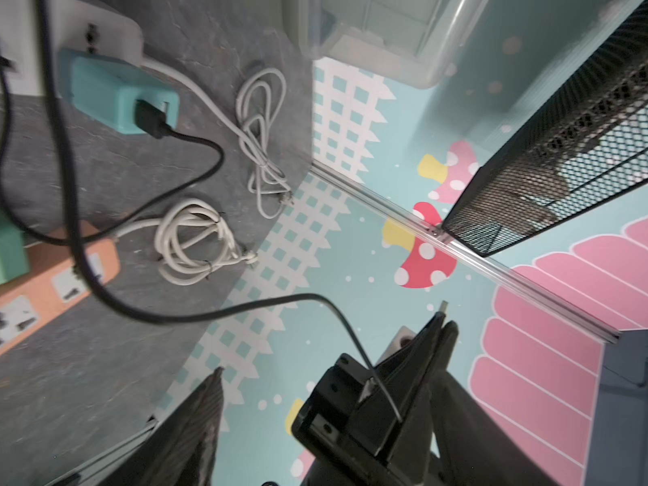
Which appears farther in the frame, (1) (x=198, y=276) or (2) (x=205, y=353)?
(2) (x=205, y=353)

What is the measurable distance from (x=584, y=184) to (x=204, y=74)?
0.391 metres

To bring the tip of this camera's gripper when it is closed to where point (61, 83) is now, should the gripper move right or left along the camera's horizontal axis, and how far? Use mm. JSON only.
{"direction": "left", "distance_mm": 144}

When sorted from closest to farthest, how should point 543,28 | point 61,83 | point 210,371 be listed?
1. point 61,83
2. point 543,28
3. point 210,371

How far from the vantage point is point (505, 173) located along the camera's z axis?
313mm

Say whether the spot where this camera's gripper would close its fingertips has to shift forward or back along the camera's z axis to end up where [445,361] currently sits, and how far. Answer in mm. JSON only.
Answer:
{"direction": "forward", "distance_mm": 73}

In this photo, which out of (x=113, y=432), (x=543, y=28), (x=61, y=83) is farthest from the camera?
(x=113, y=432)

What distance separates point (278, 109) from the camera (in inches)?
16.78

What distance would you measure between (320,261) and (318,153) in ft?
0.978

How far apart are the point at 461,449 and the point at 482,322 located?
2.590 feet

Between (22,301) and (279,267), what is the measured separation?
1.904ft

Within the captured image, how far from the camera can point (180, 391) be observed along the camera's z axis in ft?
2.161

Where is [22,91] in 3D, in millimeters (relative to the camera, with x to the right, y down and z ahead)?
(-154, -72, 137)

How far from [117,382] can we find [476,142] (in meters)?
0.703

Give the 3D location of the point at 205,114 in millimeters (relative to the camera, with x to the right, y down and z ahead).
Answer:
(-135, -137, 305)

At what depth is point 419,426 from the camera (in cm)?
15.3

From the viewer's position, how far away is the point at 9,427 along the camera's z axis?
27.1 centimetres

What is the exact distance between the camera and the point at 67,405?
33.2 centimetres

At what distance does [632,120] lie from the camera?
20.4 cm

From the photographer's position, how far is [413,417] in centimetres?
15.5

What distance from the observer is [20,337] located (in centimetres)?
20.1

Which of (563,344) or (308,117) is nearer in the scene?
(308,117)

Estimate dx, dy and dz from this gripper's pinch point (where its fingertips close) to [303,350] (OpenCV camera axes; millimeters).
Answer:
(-53, 207, 604)

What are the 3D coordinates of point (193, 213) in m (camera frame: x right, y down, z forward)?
(-0.175, -0.038, 0.363)

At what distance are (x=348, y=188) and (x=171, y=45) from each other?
634 millimetres

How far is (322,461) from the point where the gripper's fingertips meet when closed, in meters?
0.102

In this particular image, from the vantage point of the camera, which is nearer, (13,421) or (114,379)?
(13,421)
